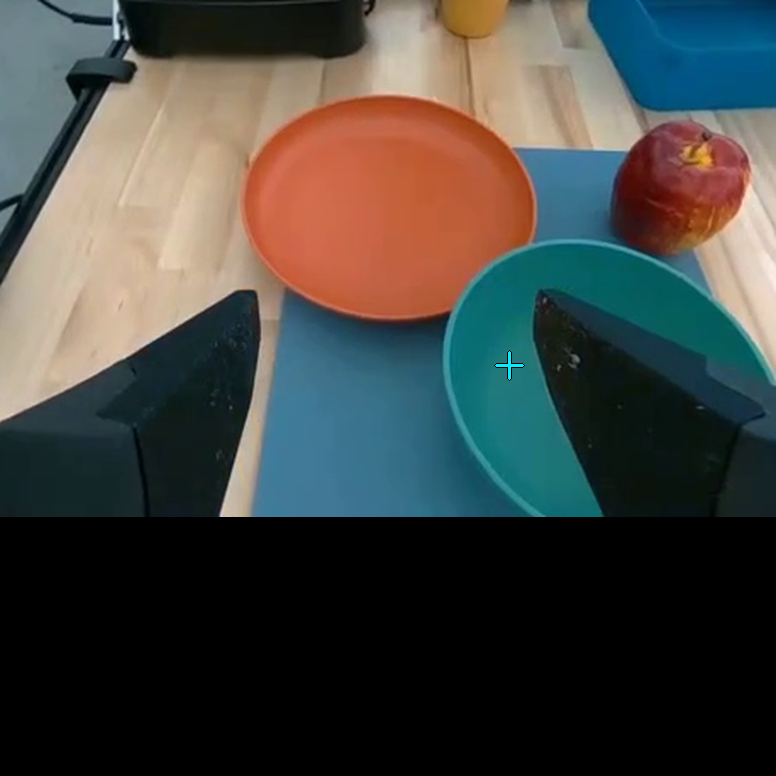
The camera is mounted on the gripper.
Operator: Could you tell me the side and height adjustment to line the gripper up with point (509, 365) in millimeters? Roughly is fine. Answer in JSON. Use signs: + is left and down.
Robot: {"left_mm": -78, "down_mm": 131}
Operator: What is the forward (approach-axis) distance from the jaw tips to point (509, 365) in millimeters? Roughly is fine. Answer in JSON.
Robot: {"result_mm": 165}
